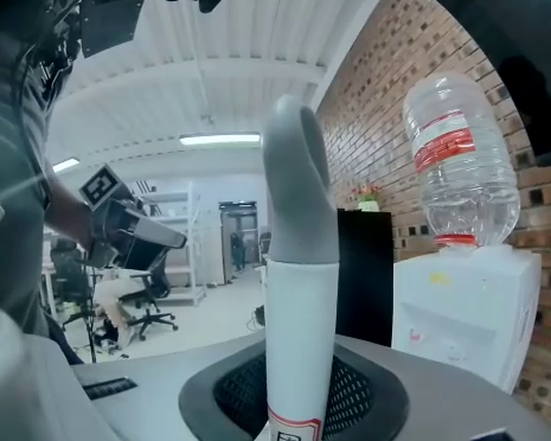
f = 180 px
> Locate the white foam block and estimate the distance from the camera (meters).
not found
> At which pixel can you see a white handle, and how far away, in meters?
column 301, row 289, 0.06 meters
